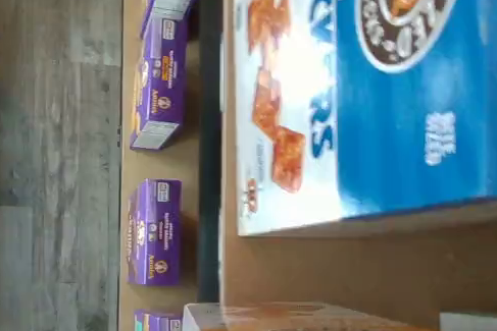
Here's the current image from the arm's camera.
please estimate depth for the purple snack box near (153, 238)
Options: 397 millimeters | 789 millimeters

789 millimeters

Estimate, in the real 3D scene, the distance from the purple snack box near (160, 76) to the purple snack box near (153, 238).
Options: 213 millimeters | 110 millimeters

213 millimeters

